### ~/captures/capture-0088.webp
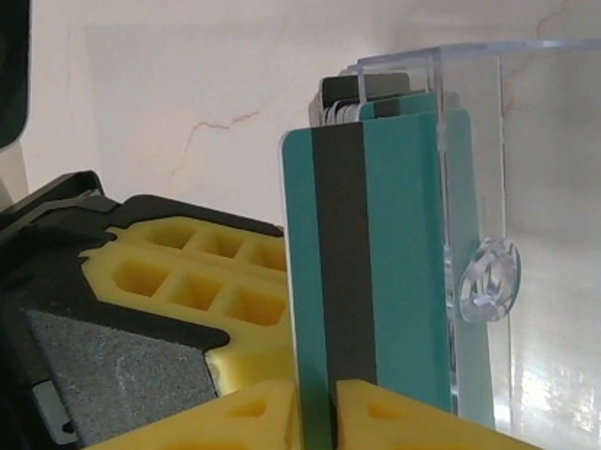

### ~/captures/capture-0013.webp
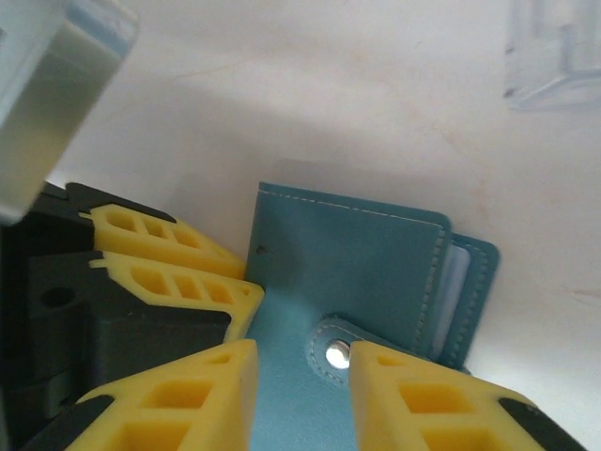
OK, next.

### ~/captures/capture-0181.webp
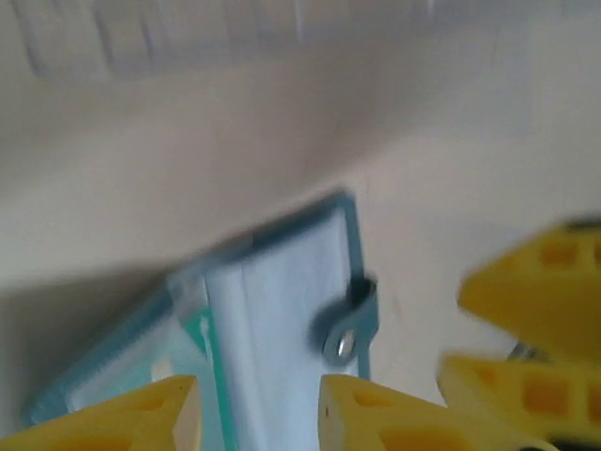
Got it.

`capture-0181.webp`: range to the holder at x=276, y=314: 0.20 meters.
